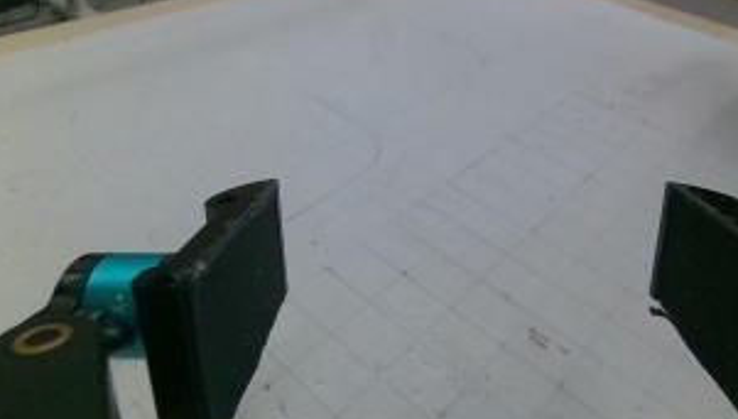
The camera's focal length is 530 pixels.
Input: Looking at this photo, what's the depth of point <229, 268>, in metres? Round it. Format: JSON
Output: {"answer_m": 0.08}
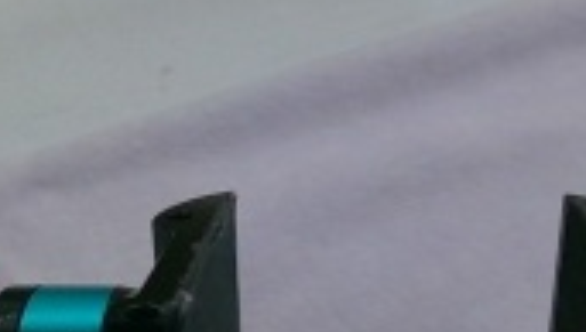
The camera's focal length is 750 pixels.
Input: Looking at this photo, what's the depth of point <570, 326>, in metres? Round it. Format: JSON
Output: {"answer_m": 0.10}
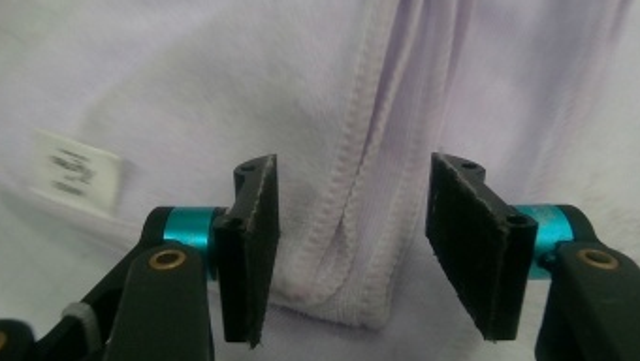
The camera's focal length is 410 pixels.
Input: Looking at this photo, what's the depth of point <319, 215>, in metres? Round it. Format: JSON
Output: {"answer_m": 0.12}
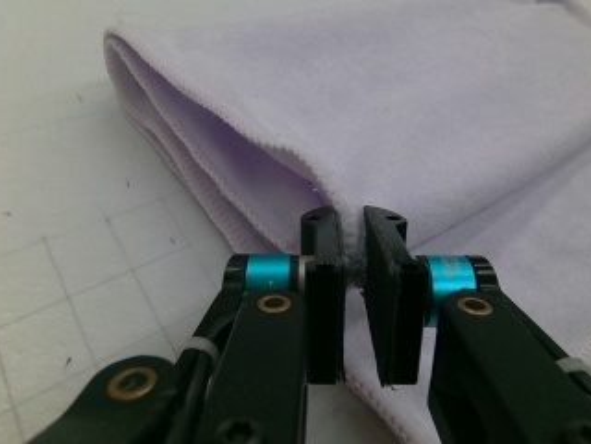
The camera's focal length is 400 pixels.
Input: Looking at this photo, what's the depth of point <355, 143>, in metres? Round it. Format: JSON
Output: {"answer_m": 0.18}
